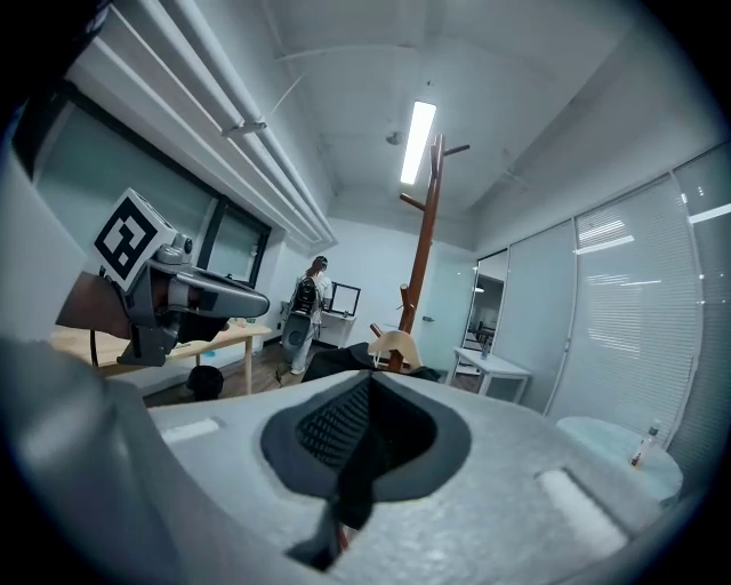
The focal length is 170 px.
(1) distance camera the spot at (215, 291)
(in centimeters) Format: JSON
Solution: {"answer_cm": 13}
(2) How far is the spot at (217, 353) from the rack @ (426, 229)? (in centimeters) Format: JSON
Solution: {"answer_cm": 240}
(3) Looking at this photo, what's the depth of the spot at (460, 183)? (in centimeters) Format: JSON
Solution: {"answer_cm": 252}
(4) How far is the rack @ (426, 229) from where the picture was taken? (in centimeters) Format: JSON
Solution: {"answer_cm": 43}
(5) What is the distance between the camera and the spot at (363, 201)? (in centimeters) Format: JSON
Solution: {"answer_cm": 330}
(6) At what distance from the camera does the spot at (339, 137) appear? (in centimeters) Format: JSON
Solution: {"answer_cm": 207}
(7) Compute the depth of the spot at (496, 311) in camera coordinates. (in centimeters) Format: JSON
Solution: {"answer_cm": 322}
